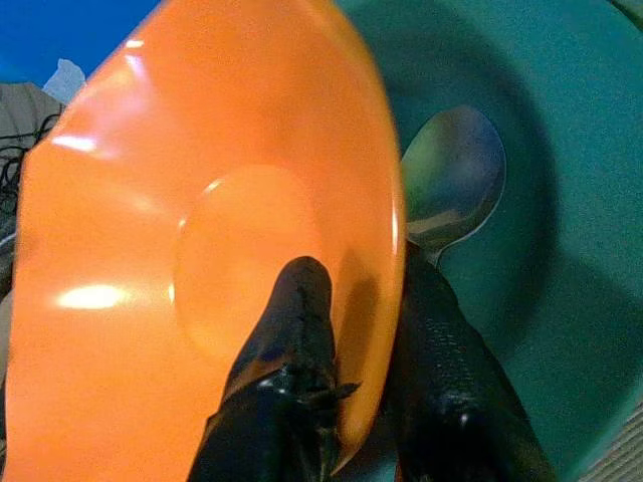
The spot at pixel <207, 134> and the spot at pixel <377, 222>: which one is nearer to the camera?
Answer: the spot at pixel <377, 222>
What's the camera's distance to the spot at pixel <401, 279>?
Answer: around 7.3cm
Determine the distance from the spot at pixel <546, 119> to the spot at pixel <401, 279>.
Answer: around 5.4cm
For the log: distance between the spot at pixel <377, 222> and the spot at pixel <152, 232>?
Answer: around 14.7cm
Length of the straight line joining the spot at pixel <175, 337> and the spot at pixel <144, 395>?
Answer: around 2.6cm
